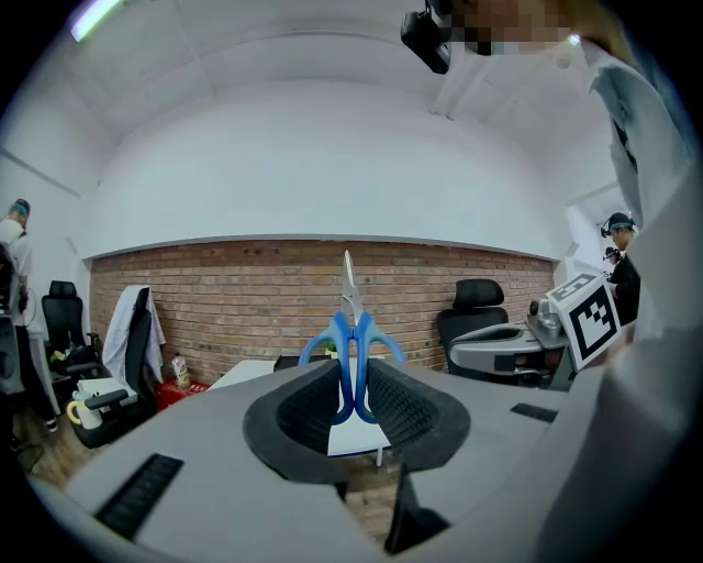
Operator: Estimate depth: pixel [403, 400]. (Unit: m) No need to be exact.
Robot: 0.07
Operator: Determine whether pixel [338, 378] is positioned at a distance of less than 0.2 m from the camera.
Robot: Yep.
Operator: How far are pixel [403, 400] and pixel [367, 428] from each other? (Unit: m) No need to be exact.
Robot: 0.52
